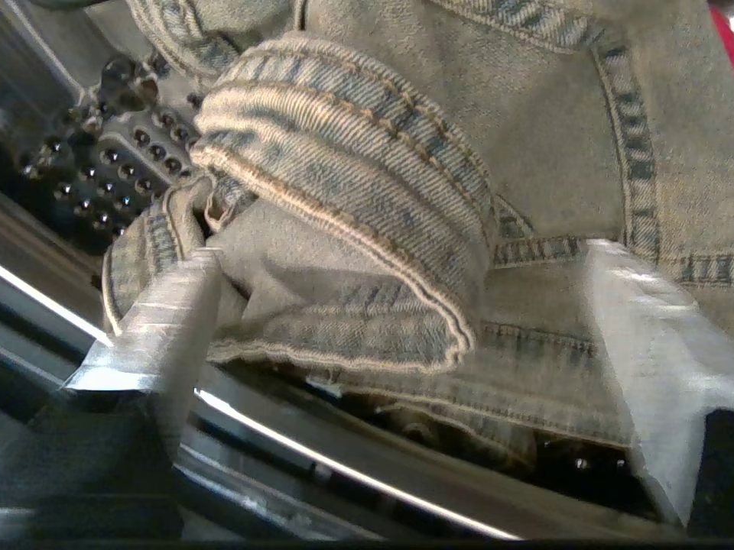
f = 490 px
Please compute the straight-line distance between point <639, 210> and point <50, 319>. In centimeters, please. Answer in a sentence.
Taking depth into account, point <639, 210> and point <50, 319> are 19.5 centimetres apart.

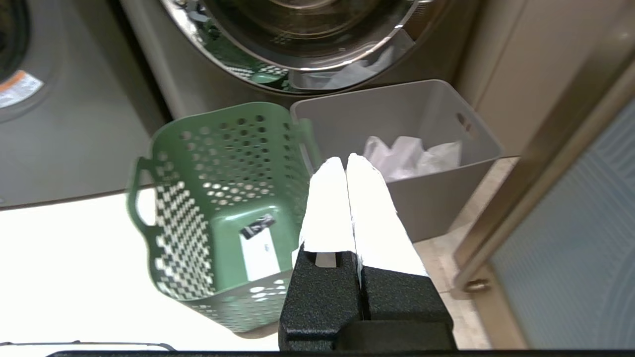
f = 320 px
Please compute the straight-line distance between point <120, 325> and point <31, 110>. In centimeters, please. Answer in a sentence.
Taking depth into account, point <120, 325> and point <31, 110> are 49.5 centimetres apart.

